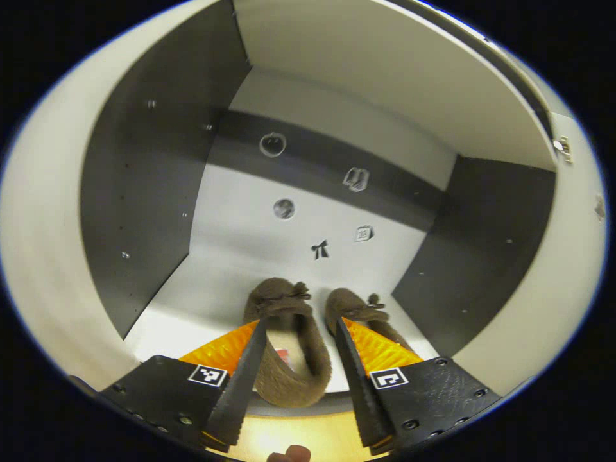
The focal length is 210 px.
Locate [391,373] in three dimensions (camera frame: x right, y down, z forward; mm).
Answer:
(35, 67, 61)

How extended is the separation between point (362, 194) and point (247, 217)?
200 millimetres

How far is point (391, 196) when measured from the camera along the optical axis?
0.34 metres

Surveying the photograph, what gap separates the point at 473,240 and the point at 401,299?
0.753 feet

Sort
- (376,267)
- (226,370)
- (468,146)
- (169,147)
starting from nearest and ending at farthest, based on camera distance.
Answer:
(226,370)
(169,147)
(468,146)
(376,267)

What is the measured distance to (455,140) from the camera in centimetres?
26.0

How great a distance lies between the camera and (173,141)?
6.21 inches

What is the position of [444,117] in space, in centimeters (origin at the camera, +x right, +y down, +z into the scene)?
(20.1, -19.3, 20.9)

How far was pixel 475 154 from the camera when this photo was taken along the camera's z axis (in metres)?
0.26

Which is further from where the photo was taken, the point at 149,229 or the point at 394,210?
the point at 394,210

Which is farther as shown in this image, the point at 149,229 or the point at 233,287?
the point at 233,287

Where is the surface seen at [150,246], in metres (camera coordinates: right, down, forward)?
(-0.183, 0.019, 0.187)

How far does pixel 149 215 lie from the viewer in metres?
0.17

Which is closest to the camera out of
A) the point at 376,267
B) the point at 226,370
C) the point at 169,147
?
the point at 226,370

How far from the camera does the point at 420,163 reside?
0.31 m

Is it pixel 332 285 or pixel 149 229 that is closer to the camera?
pixel 149 229

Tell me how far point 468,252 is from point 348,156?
278 mm

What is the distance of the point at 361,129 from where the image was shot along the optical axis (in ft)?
0.92

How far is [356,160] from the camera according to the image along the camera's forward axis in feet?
1.00

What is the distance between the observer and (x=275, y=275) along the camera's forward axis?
39.3 cm

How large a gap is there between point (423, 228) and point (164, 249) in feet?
1.51

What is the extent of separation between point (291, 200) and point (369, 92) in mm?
239

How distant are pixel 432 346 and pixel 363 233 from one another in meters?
0.29
